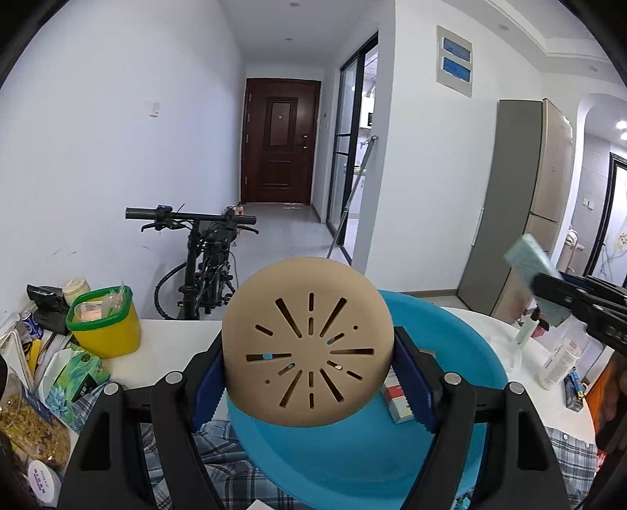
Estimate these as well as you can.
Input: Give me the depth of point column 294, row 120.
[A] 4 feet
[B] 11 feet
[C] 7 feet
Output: [B]
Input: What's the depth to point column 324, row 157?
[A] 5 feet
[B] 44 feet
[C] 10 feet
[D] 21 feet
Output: [C]
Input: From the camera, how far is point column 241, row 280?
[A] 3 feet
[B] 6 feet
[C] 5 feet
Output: [B]
